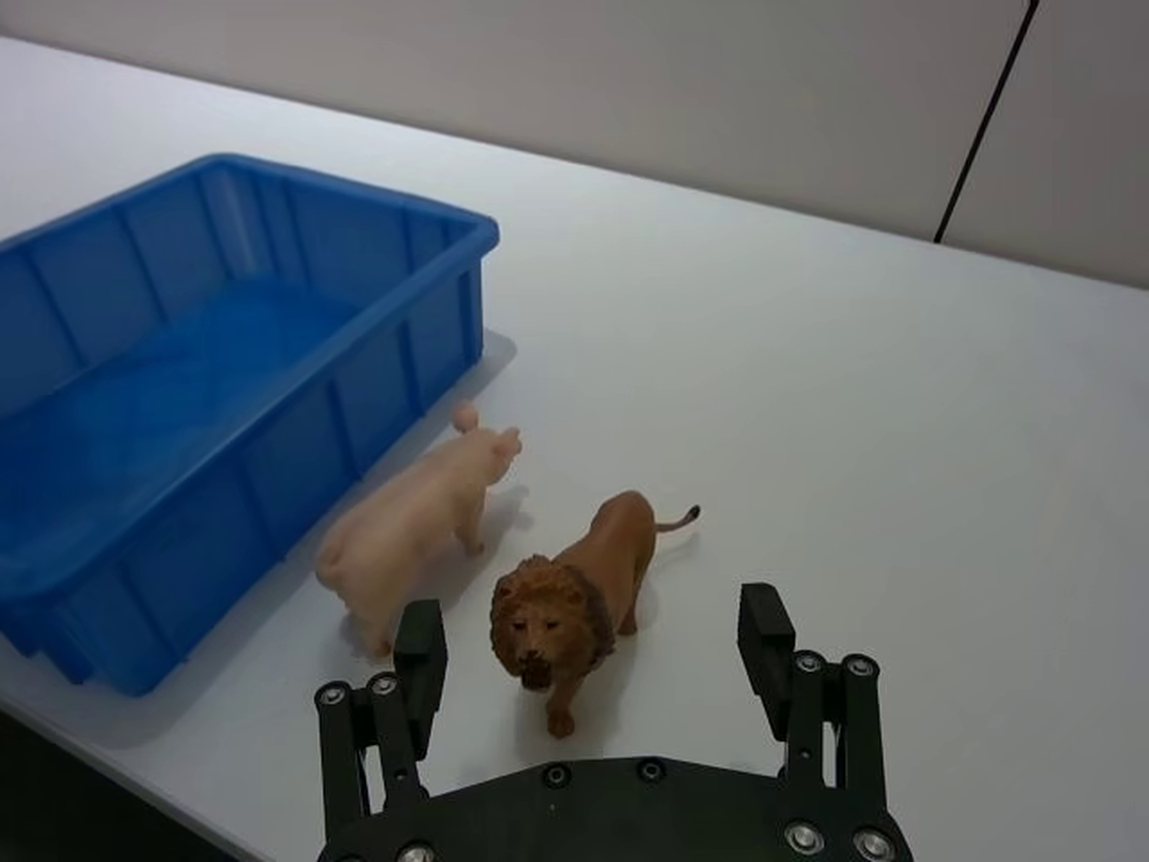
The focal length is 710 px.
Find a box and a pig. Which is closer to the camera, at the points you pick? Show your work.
Box: at (361, 202), depth ≈ 35.1 cm
Pig: at (426, 532), depth ≈ 23.6 cm
Comparison: 23.6 < 35.1
Closer: pig
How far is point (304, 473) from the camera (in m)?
0.264
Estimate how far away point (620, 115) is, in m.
0.551
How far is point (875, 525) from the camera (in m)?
0.301
